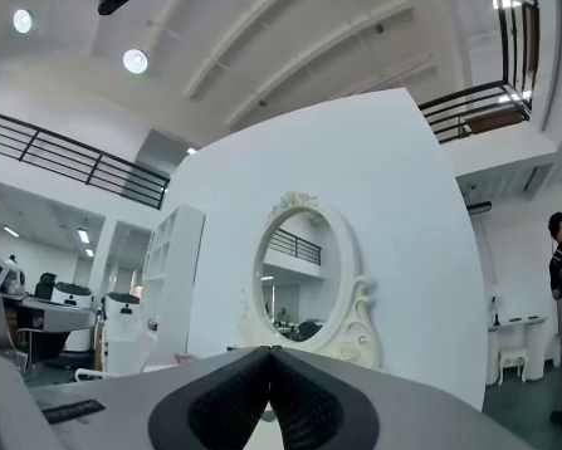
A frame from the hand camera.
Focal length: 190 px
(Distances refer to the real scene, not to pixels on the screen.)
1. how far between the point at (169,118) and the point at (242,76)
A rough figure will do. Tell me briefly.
Around 209 cm.
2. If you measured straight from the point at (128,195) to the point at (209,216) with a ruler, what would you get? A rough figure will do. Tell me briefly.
Looks like 285 cm.
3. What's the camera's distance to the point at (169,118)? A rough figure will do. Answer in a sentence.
It's 417 cm away.
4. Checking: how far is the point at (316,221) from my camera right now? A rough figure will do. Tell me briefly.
Maybe 82 cm.
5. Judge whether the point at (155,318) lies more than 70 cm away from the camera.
yes
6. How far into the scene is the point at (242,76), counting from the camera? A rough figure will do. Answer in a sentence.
That's 408 cm.
